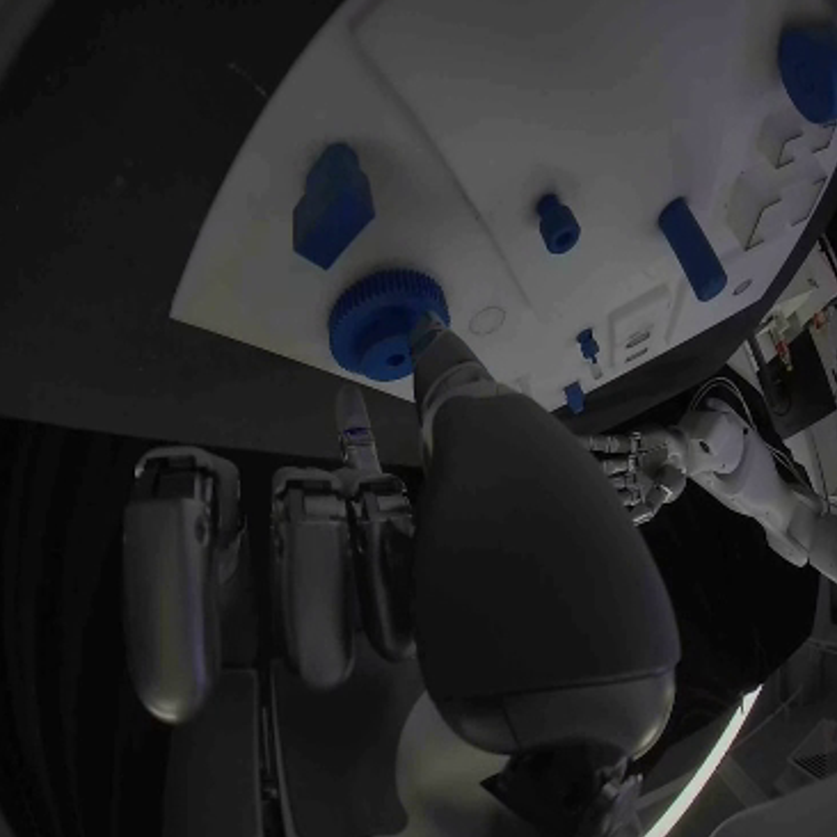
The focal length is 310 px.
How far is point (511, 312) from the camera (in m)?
0.175
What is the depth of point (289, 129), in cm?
6.7
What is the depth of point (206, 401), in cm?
17.1
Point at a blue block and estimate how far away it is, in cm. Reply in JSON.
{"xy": [337, 204], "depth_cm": 6.8}
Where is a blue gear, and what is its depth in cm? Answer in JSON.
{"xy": [371, 323], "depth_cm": 13.3}
